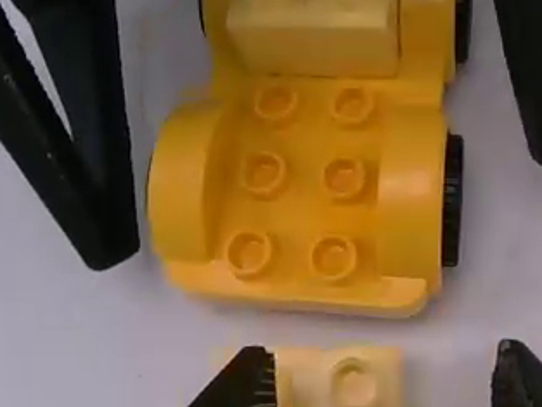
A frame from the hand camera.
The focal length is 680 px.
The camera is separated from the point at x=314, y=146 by 13.7 cm.
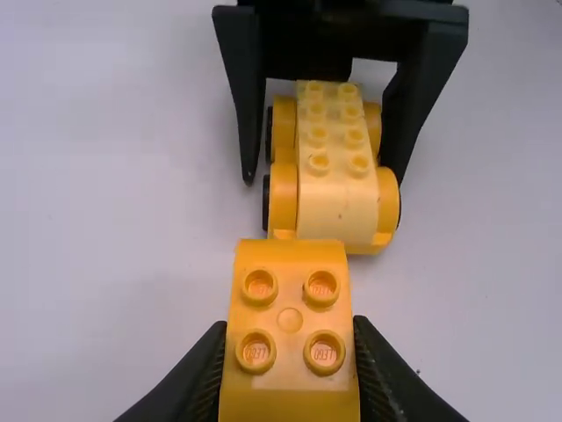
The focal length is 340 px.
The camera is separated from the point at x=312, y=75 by 20.3 cm.
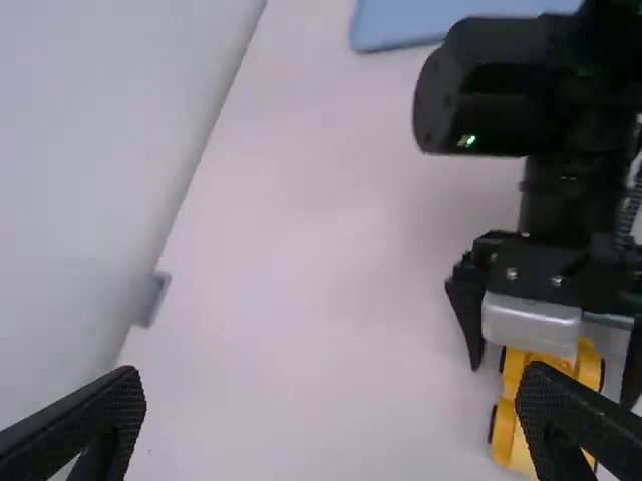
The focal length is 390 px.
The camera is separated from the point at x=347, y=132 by 44.8 cm.
